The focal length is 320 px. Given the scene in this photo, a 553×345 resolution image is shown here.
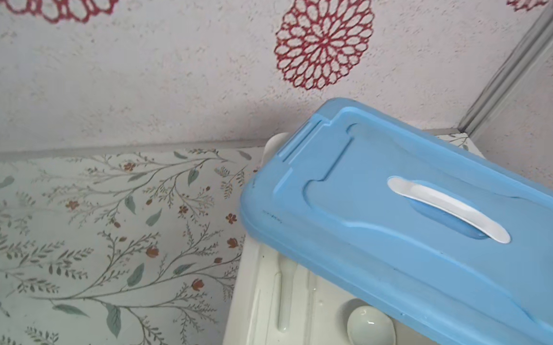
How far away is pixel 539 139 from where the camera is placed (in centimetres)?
65.8

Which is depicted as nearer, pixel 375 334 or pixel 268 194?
pixel 268 194

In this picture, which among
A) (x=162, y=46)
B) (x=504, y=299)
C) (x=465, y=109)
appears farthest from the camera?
(x=465, y=109)

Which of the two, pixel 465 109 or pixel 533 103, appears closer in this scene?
pixel 533 103

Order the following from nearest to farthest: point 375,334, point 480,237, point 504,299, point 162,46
point 504,299 → point 480,237 → point 375,334 → point 162,46

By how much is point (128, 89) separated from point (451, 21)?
0.549 metres

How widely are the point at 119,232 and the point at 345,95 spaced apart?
451mm

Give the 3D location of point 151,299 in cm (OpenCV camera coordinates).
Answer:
(-15.3, 14.8, 39.2)

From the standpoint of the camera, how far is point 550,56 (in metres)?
0.639

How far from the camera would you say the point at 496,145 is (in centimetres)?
74.5

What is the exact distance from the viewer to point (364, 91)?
64.2 centimetres

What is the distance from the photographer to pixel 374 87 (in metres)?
0.643

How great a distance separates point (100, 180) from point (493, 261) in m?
0.497

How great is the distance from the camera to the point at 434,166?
0.316 meters

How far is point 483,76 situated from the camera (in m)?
0.704

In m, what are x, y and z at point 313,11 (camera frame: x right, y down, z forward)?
(0.057, -0.220, 0.502)

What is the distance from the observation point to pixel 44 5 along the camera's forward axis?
404 mm

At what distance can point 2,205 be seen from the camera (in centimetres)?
43.6

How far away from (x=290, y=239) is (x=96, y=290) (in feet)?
0.968

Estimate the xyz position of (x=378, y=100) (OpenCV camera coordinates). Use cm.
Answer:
(21.2, -13.6, 67.2)

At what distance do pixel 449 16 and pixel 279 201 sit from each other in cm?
52.3

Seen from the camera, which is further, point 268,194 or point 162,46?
point 162,46

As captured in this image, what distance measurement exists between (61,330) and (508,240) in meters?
0.457
